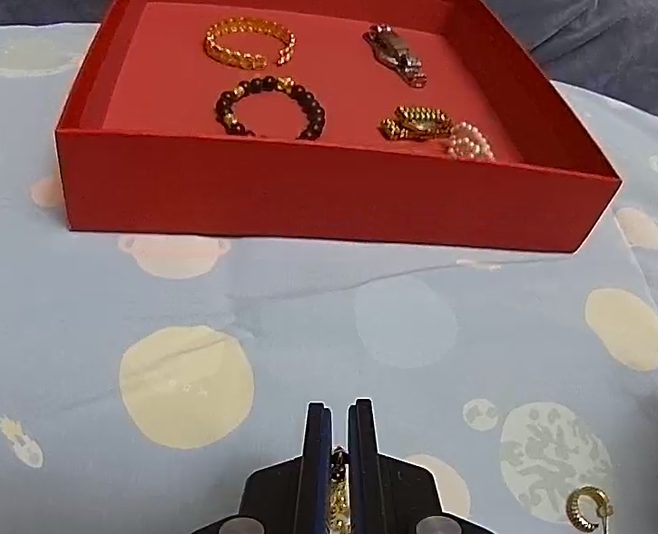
Q: What depth does the camera see the point at (44,196) at? Tell me briefly.
A: About 22.3 cm.
Q: ok so the point at (41,341) and the point at (545,42), which one is further away from the camera in this shot
Tell me briefly.
A: The point at (545,42) is more distant.
Q: Need the closer of the point at (373,242) and the point at (208,295) to the camera. Tell me briefly.
A: The point at (208,295) is closer to the camera.
Q: What is the depth value of the point at (555,295)? Tell me briefly.
A: Roughly 24.5 cm from the viewpoint.
Q: distance from camera to the point at (297,292)? Tell me briefly.
A: It's roughly 21.7 cm from the lens.
